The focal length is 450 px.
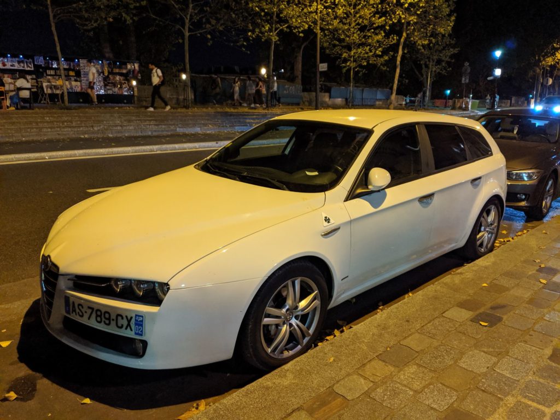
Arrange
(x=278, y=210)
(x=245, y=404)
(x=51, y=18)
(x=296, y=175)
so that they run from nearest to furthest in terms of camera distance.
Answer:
(x=245, y=404)
(x=278, y=210)
(x=296, y=175)
(x=51, y=18)

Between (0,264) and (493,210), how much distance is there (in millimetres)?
5198

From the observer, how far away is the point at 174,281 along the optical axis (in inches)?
93.4

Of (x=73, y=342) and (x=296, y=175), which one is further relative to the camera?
(x=296, y=175)

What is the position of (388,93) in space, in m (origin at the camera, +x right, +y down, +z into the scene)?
(10.02, -10.73, 41.16)

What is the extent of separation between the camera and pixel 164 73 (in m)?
28.3

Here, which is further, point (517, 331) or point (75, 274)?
point (517, 331)

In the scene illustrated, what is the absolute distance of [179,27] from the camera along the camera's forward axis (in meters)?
23.5

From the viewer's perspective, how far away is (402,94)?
52.8 m

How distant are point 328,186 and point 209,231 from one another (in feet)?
3.37

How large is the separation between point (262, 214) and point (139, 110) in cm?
1854

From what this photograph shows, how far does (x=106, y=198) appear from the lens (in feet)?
11.4

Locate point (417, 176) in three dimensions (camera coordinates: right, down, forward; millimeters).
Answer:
(1190, -286, 3855)

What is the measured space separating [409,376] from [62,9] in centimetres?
2199

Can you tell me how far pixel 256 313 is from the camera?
2645mm

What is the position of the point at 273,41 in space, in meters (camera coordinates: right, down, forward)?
(-0.38, -9.26, 24.53)

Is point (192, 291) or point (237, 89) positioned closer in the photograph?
point (192, 291)

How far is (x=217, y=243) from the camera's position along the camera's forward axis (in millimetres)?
2561

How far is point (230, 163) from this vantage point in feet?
13.1

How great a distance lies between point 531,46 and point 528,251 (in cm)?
4965

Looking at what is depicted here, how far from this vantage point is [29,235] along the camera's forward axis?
5.27 meters

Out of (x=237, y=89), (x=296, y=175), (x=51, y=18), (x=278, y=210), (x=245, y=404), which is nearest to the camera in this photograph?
(x=245, y=404)

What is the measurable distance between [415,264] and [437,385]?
1551mm
